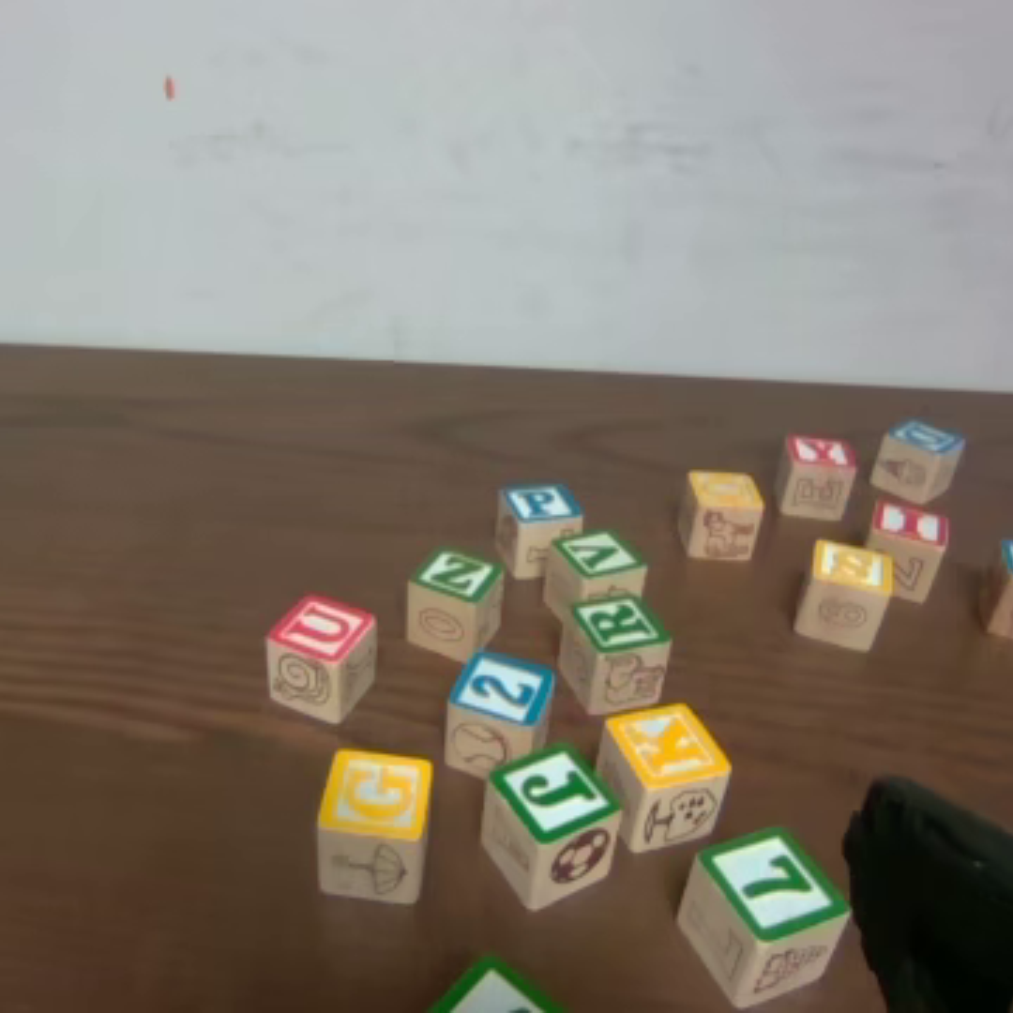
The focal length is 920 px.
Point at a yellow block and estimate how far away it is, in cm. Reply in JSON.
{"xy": [378, 786], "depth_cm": 26.8}
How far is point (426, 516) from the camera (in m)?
0.451
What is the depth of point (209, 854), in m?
0.282
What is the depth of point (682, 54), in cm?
51.1
